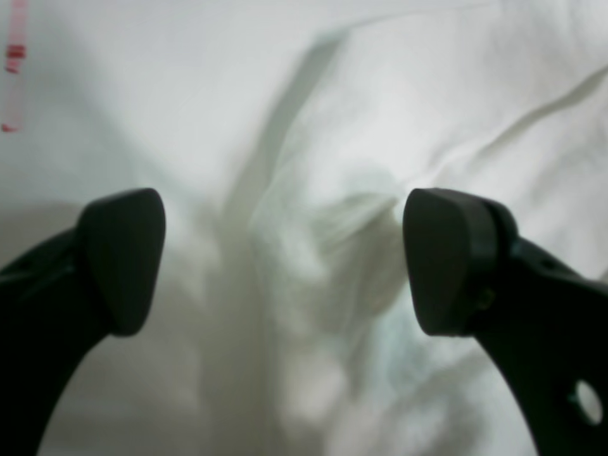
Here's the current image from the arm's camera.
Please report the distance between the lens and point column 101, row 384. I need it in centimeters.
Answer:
14.3 cm
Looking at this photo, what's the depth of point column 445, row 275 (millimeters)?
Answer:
80 mm
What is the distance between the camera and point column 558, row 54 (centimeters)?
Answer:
14.4 cm
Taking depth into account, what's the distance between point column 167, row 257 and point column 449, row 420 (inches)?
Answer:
5.2 in
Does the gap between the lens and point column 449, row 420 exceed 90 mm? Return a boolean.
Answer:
true
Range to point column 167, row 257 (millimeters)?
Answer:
147 mm
